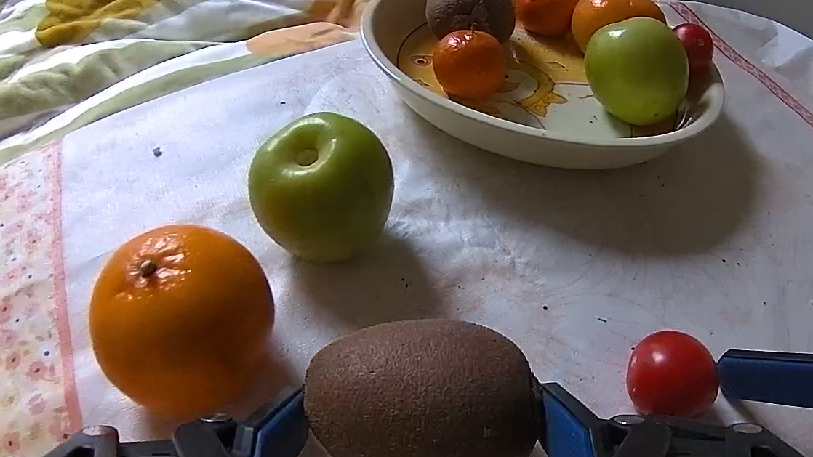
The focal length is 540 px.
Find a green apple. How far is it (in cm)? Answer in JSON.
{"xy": [321, 184], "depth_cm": 17.6}
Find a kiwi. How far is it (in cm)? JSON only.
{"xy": [423, 397], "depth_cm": 12.5}
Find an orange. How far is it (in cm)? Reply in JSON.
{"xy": [181, 317], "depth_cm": 14.0}
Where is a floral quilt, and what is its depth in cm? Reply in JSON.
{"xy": [90, 23], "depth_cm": 64.5}
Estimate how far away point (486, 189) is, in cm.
23.5
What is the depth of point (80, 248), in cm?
20.6
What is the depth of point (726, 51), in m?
0.348
